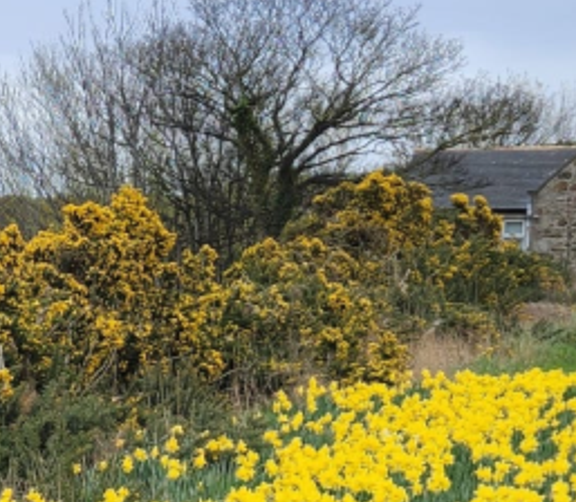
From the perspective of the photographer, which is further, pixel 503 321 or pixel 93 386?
pixel 503 321

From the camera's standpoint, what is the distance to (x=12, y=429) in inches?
288

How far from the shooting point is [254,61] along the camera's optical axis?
17.2 m

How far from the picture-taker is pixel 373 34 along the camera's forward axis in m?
18.2

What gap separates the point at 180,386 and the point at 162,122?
319 inches

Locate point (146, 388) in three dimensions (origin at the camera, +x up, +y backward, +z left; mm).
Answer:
(-1126, -9215, 1157)

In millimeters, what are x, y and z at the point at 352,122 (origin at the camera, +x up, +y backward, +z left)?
(2003, -18165, -1016)

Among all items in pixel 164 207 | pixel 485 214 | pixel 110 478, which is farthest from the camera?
pixel 485 214

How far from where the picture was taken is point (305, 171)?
58.9 feet

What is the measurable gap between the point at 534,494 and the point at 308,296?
24.4ft

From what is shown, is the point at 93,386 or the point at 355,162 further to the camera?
the point at 355,162

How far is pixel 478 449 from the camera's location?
5.77 metres

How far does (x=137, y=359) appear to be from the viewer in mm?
9876

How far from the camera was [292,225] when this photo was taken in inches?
663

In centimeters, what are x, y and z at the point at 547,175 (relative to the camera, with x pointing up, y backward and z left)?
(209, -3261, -733)

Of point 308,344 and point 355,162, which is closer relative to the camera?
point 308,344

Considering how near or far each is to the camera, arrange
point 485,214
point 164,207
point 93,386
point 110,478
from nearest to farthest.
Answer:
point 110,478 < point 93,386 < point 164,207 < point 485,214

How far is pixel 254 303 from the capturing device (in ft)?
36.1

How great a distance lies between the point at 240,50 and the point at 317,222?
2805 mm

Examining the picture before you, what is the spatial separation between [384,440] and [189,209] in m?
10.7

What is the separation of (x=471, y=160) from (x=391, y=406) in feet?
91.2

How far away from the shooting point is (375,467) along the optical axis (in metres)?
5.24

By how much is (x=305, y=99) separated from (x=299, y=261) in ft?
13.0
